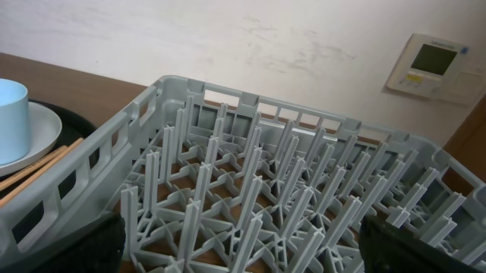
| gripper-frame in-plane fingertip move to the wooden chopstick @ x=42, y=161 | left by 25.4 centimetres, then down by 8.9 centimetres |
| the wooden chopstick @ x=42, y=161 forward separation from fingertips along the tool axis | 19.6 centimetres |
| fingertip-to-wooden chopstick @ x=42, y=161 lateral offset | left by 25.4 centimetres |
